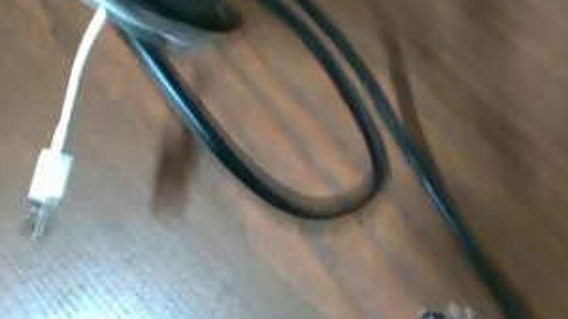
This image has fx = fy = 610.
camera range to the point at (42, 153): 23 centimeters
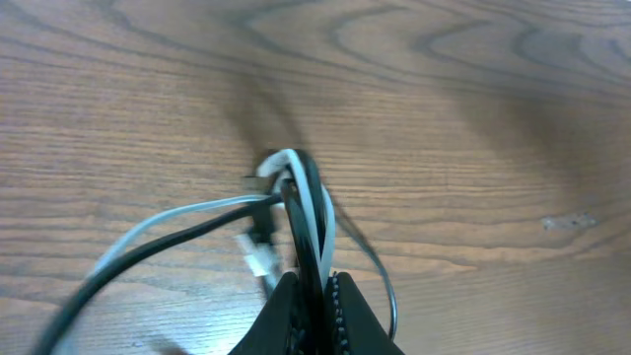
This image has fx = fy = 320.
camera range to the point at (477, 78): 37 centimeters
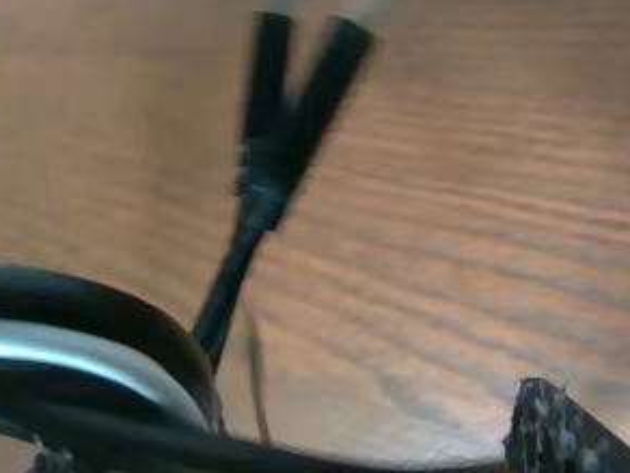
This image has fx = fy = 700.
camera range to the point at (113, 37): 40 centimeters
